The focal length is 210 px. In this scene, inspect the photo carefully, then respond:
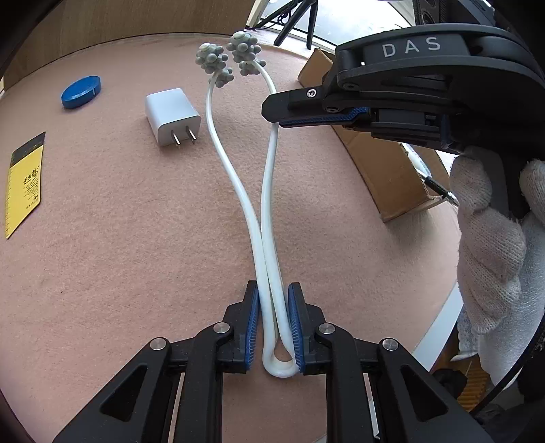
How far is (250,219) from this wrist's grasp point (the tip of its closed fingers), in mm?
47

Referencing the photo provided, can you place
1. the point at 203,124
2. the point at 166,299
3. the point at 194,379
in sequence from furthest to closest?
the point at 203,124
the point at 166,299
the point at 194,379

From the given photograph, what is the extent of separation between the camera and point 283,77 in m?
0.28

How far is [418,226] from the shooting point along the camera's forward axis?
281 millimetres

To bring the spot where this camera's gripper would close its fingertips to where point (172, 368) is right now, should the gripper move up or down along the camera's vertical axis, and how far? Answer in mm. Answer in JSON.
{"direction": "down", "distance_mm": 18}

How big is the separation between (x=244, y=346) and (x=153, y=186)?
139mm

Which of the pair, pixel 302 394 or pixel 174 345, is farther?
pixel 302 394

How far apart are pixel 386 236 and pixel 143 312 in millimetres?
260

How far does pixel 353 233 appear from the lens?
20.8cm

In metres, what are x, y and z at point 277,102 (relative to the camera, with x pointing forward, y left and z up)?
(0.120, -0.003, 0.086)

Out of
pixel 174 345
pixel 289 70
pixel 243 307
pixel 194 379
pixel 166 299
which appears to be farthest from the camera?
pixel 289 70

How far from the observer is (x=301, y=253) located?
17.5cm

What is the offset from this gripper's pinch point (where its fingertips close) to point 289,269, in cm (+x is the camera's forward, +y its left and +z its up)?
(3.5, -1.3, 0.5)

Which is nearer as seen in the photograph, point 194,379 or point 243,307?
point 194,379

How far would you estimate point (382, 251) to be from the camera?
0.722ft

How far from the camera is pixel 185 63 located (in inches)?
8.49

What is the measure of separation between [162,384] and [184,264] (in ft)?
0.31

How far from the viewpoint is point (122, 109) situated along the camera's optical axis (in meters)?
0.15

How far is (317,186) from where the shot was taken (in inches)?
8.35

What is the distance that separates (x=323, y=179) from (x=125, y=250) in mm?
201

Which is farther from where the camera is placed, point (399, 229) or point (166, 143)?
point (399, 229)

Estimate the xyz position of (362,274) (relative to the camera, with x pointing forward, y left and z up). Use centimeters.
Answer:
(19.6, -9.0, -4.2)

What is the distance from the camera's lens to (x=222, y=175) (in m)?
0.17

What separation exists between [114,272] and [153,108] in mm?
141

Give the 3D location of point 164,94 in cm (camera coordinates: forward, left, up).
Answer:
(14.9, 10.5, 13.2)

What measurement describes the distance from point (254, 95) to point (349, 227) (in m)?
0.20

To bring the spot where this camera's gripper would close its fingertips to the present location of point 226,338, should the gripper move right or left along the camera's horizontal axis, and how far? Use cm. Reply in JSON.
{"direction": "left", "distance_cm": 1.9}
